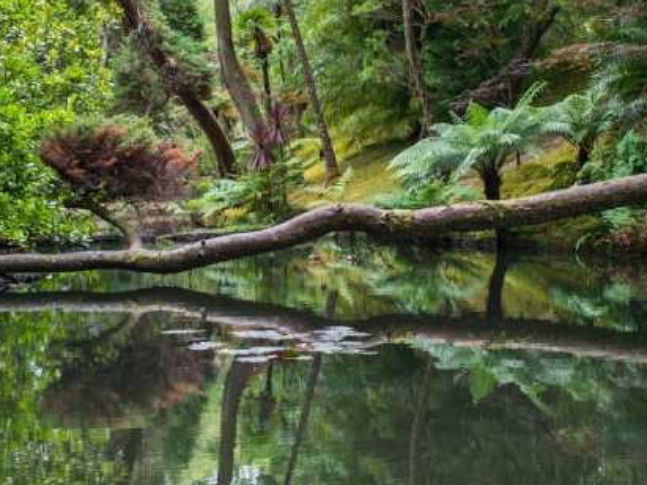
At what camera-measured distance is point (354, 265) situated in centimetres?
950

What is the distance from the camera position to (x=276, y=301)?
6.43m

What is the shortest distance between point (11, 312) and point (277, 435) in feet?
12.1

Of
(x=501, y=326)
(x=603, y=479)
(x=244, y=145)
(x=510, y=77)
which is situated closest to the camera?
(x=603, y=479)

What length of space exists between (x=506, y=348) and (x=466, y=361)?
41 cm

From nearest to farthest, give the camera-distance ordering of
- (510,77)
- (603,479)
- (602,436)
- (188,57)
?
(603,479) → (602,436) → (510,77) → (188,57)

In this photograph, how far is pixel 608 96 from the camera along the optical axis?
34.8ft

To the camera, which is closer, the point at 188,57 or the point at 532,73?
the point at 532,73

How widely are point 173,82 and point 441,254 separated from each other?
6519 mm

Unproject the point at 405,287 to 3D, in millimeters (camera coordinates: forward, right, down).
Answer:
(7047, 656, 359)

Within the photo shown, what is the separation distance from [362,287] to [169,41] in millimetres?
20255

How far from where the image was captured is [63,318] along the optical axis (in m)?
5.64

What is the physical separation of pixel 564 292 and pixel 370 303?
1.46 m

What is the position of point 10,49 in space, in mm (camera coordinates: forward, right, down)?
(8704, -3127, -1925)

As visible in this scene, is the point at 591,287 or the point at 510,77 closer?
the point at 591,287

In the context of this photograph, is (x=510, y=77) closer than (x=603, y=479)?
No

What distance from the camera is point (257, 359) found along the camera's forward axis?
3989mm

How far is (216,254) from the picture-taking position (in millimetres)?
7165

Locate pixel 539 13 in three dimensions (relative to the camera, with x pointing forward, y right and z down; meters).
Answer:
(14.16, 3.48, -3.70)

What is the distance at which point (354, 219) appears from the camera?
6825mm

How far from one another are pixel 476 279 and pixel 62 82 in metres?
3.98

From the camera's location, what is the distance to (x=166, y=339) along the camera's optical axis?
4.69 meters

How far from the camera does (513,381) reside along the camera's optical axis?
344 cm
